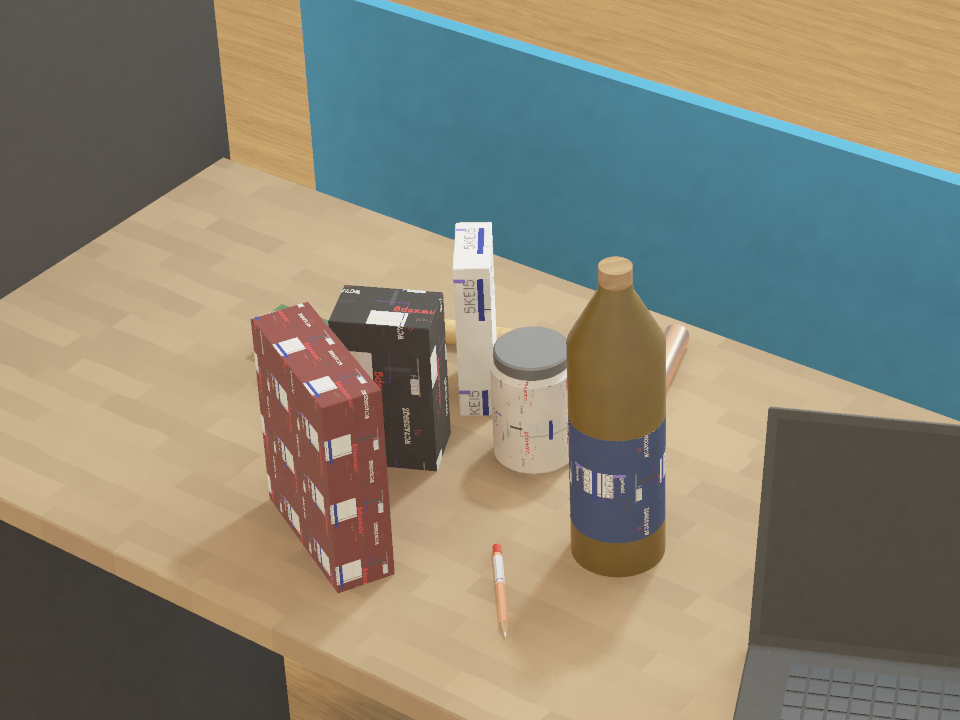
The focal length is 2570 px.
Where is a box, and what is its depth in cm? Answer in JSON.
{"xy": [401, 366], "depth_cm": 244.0}
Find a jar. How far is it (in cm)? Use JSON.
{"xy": [530, 400], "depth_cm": 243.7}
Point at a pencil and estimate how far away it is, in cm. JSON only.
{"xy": [500, 587], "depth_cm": 234.1}
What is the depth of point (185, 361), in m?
2.68
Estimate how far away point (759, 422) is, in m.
2.55
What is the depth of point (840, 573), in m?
2.23
